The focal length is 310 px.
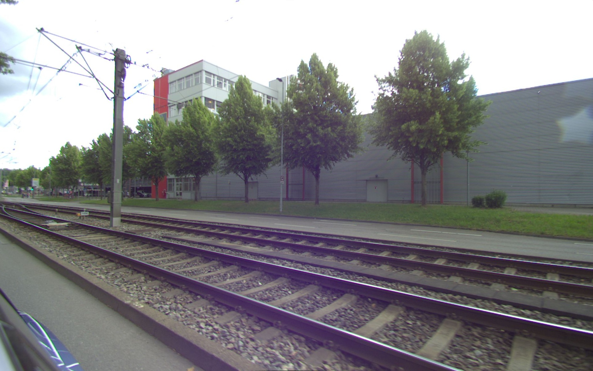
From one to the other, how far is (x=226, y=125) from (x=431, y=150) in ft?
62.9

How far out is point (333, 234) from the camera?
38.8 ft

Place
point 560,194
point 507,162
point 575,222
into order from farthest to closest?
point 507,162
point 560,194
point 575,222

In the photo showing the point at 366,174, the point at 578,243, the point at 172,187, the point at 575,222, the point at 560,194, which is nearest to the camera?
the point at 578,243

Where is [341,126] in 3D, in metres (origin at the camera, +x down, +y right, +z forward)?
(-4.42, 3.89, 24.29)

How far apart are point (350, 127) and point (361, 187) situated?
8.21 metres

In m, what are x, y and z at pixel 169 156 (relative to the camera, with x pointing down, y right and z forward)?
(-3.27, -14.91, 37.36)

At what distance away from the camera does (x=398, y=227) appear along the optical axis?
54.3 ft

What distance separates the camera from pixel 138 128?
4265cm

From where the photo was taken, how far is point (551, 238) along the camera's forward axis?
12.6m

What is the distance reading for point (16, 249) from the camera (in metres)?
8.06

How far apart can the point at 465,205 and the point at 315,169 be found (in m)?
12.0

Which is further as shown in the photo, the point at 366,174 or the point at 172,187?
the point at 172,187

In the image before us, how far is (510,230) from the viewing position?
46.5ft

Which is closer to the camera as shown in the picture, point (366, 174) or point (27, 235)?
point (27, 235)

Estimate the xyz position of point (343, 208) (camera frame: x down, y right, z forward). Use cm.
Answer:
(186, 412, 2439)

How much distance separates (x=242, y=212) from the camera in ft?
93.6

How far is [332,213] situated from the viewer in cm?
2303

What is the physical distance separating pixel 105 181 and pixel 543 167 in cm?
5705

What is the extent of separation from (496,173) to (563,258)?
807 inches

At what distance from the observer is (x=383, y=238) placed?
10817 mm

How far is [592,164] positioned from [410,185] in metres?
12.5

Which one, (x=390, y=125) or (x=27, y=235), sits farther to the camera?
(x=390, y=125)
